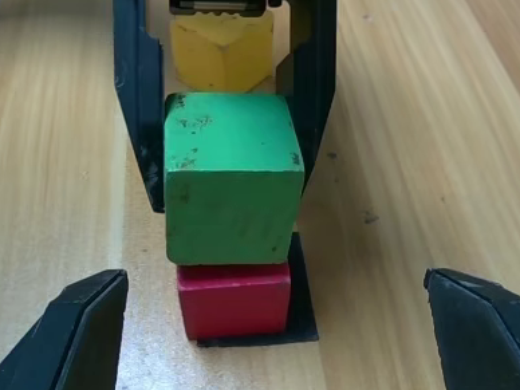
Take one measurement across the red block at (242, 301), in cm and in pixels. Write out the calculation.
Real span ≈ 3.9 cm
Opposite edges: (180, 303), (290, 300)
Apparent span = √((290 − 180)² + (303 − 300)²) = 110 px
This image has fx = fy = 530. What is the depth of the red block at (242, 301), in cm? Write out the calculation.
Distance from the camera = focal length × real span ÷ apparent span = 530 × 3.9 ÷ 110 = 18.8 cm
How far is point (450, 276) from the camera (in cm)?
11.4
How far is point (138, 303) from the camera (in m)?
0.219
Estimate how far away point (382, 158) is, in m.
0.263
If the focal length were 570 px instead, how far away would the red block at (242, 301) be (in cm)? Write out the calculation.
Distance from the camera = focal length × real span ÷ apparent span = 570 × 3.9 ÷ 110 = 20.2 cm
